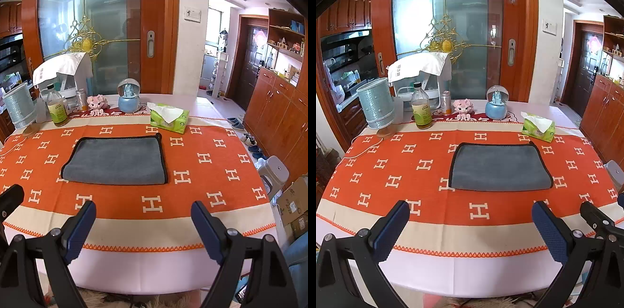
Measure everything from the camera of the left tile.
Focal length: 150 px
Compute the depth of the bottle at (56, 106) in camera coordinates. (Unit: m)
Approx. 0.480 m
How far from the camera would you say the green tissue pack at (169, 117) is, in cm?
Approx. 49.7 cm
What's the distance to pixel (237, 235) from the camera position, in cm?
Approx. 7.3 cm
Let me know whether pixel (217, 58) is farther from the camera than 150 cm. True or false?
True
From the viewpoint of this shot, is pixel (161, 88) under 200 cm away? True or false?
True
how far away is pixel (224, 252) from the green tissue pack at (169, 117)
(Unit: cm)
Approx. 47.1 cm
